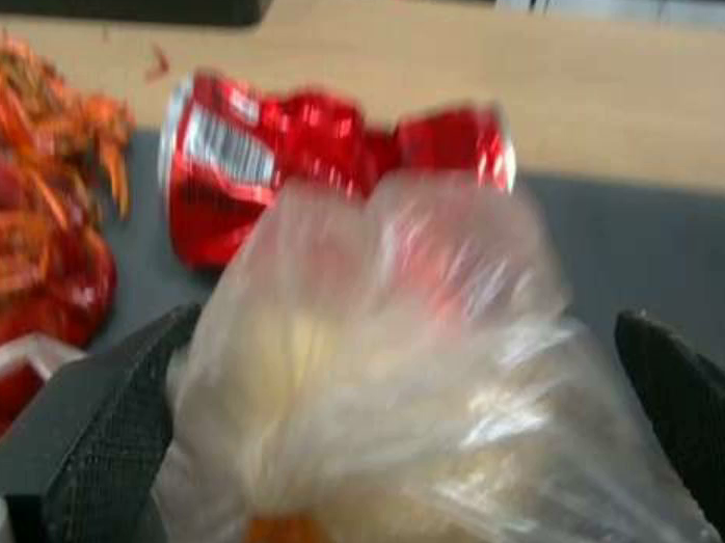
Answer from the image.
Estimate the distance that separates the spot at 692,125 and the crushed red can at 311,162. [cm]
25 centimetres
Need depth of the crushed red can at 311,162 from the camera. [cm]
19 centimetres
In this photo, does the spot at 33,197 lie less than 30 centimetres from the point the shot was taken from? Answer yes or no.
Yes
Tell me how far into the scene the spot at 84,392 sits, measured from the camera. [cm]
8 centimetres
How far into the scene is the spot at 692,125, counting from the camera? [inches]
12 inches
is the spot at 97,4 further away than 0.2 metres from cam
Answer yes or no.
Yes
